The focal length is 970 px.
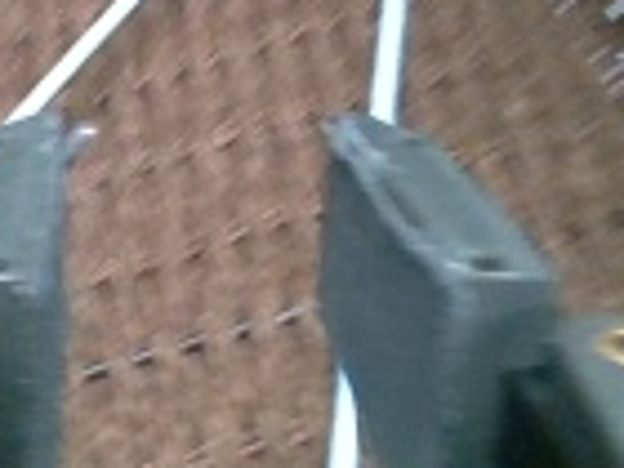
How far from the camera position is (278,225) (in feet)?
0.825

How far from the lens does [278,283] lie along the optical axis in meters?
0.245

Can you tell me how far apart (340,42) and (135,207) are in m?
0.075

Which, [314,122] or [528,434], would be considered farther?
[314,122]

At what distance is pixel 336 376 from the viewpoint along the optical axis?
237mm

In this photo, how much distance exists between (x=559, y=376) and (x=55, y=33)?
224 millimetres

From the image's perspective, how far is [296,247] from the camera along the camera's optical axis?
9.83 inches

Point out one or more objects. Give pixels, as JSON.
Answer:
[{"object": "hanger", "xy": [113, 11]}]

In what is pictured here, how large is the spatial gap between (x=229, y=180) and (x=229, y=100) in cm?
2.5

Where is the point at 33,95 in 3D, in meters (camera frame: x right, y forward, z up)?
(-0.077, 0.259, 0.038)

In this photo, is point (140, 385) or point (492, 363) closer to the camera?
point (492, 363)

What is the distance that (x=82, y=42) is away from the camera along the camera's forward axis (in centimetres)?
26.8

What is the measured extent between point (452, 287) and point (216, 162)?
184mm

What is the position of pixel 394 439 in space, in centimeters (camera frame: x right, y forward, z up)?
(0.6, 9.0, -1.8)

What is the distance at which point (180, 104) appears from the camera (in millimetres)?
264

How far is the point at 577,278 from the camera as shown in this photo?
9.77 inches

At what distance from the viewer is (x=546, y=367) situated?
0.258 feet

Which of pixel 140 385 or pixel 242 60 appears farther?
pixel 242 60
